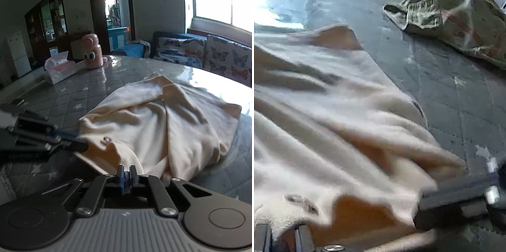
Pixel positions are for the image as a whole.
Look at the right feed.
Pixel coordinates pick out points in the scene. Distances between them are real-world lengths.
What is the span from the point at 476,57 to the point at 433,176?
39.6 cm

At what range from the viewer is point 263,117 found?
10.66 inches

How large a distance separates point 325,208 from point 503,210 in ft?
0.307

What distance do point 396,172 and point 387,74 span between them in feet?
0.659

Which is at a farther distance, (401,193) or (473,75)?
(473,75)

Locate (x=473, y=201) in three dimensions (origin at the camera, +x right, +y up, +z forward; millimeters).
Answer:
(51, -38, 182)

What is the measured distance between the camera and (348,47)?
448mm

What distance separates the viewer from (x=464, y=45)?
1.960 feet

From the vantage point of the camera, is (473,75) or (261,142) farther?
(473,75)

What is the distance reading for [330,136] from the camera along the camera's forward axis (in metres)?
0.270

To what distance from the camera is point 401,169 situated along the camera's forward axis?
0.256 metres

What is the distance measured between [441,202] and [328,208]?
0.203ft

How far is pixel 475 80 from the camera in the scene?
0.514m

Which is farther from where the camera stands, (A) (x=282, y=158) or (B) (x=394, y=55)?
(B) (x=394, y=55)

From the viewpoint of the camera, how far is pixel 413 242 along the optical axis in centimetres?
19.3

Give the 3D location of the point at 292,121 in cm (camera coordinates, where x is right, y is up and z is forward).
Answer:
(-6.8, 0.4, 27.5)

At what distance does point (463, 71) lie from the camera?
1.734ft

